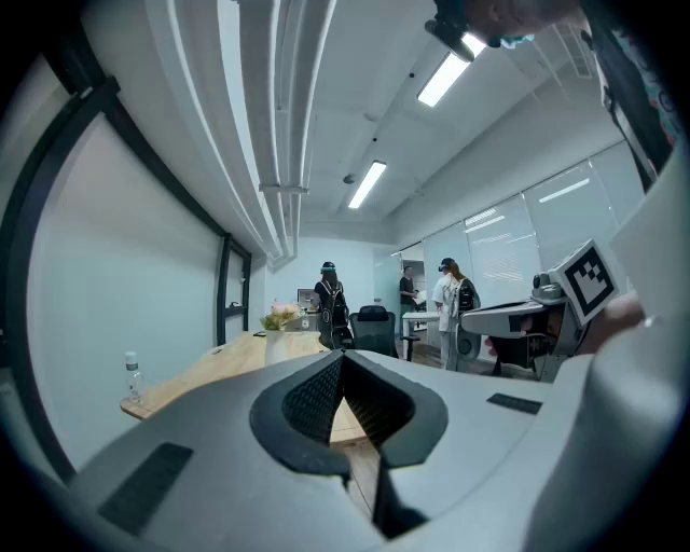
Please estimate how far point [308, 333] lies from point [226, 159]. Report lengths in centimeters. Approximately 165.8 cm.
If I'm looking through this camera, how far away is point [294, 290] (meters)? Approximately 3.616 m.
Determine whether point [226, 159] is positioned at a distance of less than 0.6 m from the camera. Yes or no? No.
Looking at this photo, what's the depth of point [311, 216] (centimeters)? Approximately 403.1 cm.
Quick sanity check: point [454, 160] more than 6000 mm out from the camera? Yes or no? No.
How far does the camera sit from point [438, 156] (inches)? Approximately 92.6 in.
